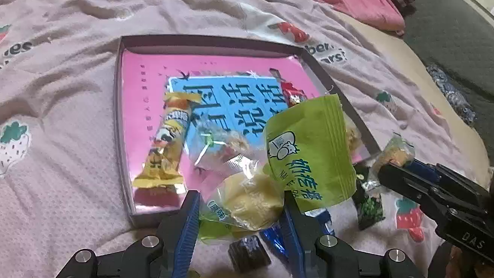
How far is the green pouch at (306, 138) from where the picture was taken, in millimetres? approx. 95 millimetres
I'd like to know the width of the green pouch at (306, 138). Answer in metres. approx. 0.037 metres
